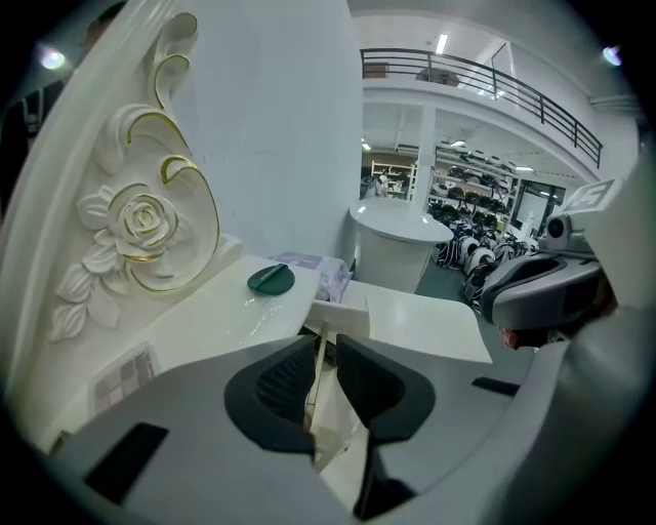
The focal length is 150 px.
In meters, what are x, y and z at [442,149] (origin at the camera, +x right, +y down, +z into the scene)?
(2.180, -2.107, 2.145)

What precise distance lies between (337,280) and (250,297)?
0.146 metres

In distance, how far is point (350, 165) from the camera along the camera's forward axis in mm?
900

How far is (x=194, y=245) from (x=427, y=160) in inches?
137.03

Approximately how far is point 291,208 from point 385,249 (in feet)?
1.711

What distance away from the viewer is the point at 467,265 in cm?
150.3

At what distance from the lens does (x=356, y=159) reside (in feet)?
3.412

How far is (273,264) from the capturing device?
216 millimetres

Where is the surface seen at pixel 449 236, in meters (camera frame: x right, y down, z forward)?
(0.609, -0.123, 0.649)

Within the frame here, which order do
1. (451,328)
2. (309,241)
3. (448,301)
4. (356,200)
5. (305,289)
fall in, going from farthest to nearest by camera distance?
(356,200) > (309,241) > (448,301) > (451,328) > (305,289)

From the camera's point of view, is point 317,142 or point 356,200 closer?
point 317,142

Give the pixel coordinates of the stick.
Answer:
(320, 356)

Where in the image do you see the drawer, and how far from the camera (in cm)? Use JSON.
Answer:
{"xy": [330, 317], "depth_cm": 19.3}

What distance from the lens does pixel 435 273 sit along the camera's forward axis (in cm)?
159.6

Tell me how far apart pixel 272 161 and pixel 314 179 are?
21.8 centimetres

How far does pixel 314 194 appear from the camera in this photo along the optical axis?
0.503 meters

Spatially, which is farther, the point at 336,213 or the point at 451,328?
the point at 336,213

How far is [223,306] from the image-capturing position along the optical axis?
0.468 feet

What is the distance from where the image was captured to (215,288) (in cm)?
16.4
